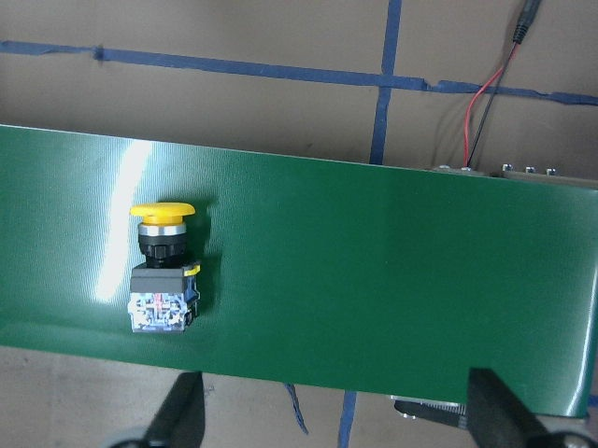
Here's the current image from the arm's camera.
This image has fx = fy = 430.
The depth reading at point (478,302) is 283 millimetres.
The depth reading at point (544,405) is 283 millimetres.
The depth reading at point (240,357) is 290 millimetres.
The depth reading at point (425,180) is 280 millimetres.
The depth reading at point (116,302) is 293 millimetres.
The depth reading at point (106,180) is 290 millimetres.
